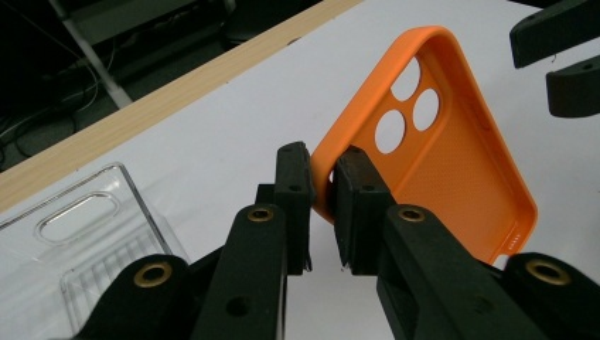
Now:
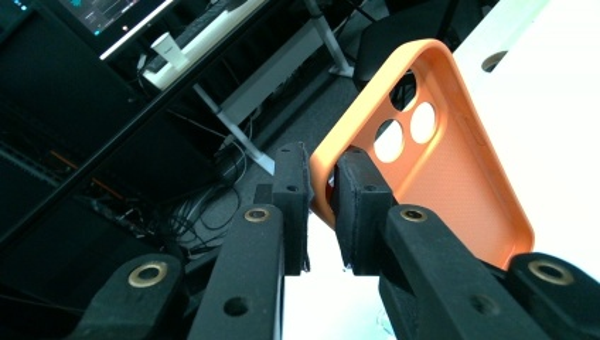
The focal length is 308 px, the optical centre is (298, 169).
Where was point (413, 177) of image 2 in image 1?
moved
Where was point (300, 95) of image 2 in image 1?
[184, 39]
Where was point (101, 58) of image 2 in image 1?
out of view
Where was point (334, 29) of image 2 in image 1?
out of view
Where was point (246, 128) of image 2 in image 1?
[110, 54]
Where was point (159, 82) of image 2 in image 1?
out of view
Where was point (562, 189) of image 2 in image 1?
[266, 158]
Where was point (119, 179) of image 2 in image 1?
out of view
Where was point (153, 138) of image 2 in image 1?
out of view
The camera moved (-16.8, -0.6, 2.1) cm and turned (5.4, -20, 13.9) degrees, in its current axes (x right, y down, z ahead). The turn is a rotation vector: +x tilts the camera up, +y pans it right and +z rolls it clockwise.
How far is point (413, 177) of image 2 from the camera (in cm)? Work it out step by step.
Match in image 1: it moved, so can't triangulate
Estimated depth ≈ 15.2 cm
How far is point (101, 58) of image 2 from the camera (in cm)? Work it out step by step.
Match in image 1: out of view, so can't triangulate
Estimated depth ≈ 121.5 cm
